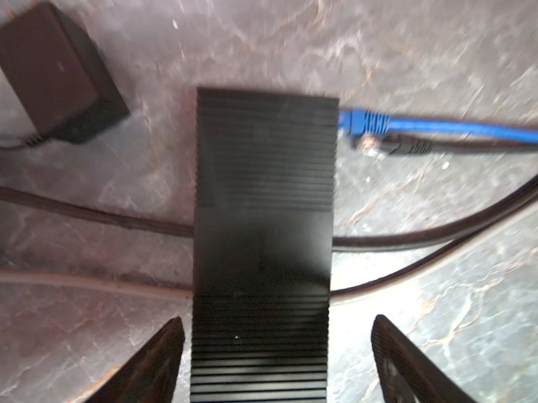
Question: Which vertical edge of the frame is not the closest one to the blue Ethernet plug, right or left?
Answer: left

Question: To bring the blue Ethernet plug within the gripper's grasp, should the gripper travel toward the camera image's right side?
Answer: yes

